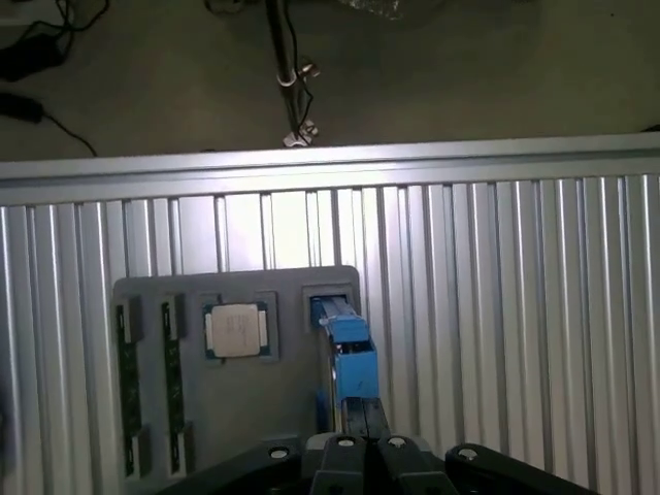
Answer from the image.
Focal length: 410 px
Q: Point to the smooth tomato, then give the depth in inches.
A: I can't see the smooth tomato here.
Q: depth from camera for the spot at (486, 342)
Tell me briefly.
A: Looks like 14.0 inches.
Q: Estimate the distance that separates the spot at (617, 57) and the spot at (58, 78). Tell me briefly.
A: Close to 64.9 inches.
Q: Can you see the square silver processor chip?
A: yep
